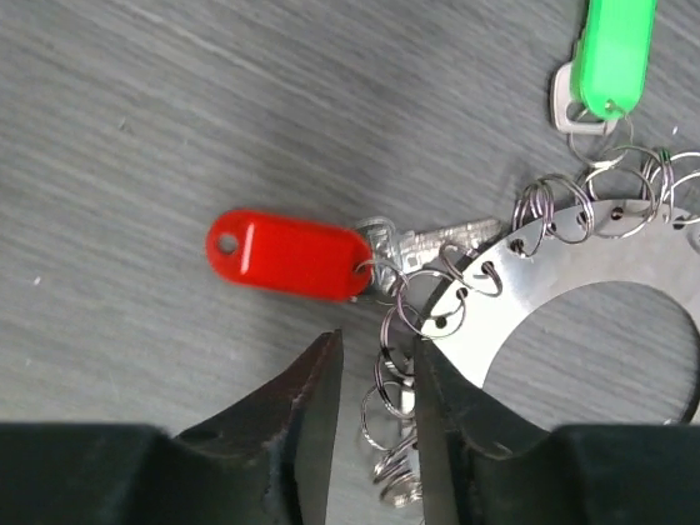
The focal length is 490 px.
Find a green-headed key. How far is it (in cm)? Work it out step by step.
Pixel: (611, 59)
Edges: (577, 47), (648, 57)
Size in the image = sqrt((648 - 577)**2 + (57 - 47)**2) = 72 px
True size ~ 2.1 cm
Distance from the camera = focal length * true size / size in the image = 490 * 2.1 / 72 = 14.3 cm
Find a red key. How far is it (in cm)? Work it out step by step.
Pixel: (259, 249)
Edges: (206, 239), (371, 271)
Size in the image = sqrt((371 - 206)**2 + (271 - 239)**2) = 168 px
True size ~ 4.9 cm
Distance from the camera = focal length * true size / size in the image = 490 * 4.9 / 168 = 14.3 cm
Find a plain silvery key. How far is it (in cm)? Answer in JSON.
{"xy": [409, 251], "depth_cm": 15.1}
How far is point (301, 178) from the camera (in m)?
0.141
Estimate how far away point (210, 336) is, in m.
0.149
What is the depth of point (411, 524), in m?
0.180
